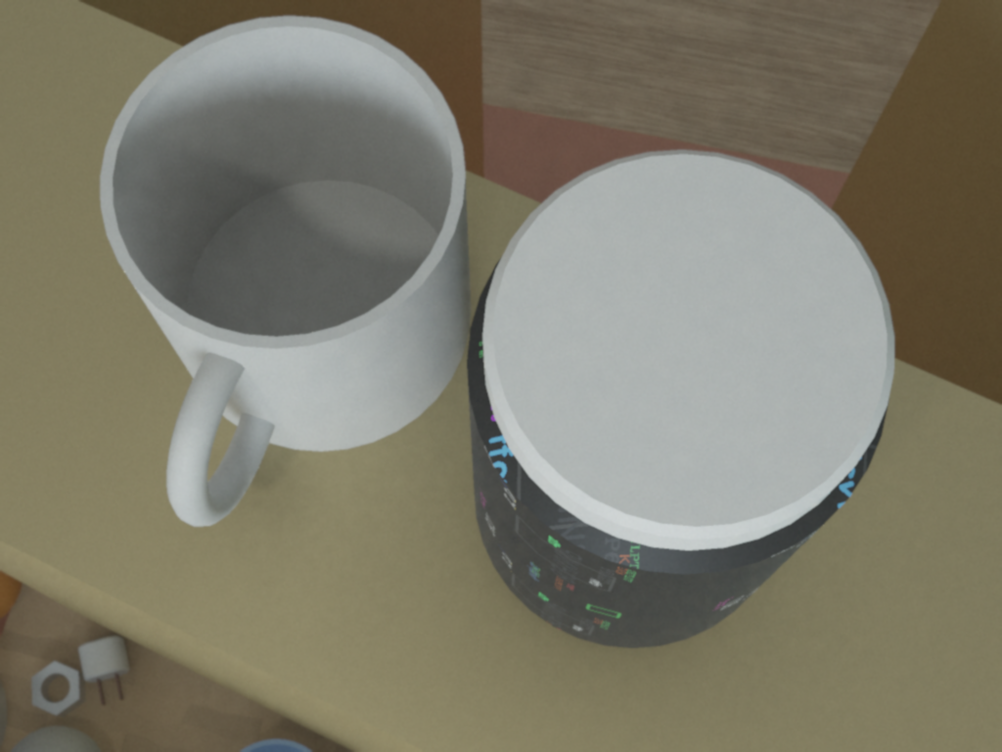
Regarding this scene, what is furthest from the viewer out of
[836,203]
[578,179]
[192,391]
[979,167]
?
[836,203]

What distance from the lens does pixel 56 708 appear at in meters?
1.004

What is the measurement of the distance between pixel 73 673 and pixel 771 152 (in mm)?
1375

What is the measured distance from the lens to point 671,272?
29.5cm

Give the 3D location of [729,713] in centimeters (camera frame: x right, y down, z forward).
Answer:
(6.4, 9.4, 40.8)

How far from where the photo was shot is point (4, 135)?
46.2cm

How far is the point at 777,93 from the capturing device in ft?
6.937

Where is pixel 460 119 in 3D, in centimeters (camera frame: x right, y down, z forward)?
(-2.6, -16.1, 92.1)

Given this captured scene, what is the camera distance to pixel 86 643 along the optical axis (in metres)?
1.011

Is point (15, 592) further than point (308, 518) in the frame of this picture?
Yes

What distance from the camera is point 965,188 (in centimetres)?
62.4

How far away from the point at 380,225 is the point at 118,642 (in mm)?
653

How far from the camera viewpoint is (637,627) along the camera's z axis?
1.212ft

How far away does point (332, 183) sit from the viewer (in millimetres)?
453

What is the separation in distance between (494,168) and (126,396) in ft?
2.427

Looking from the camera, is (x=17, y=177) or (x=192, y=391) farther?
(x=17, y=177)

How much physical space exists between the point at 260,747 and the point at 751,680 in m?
0.578
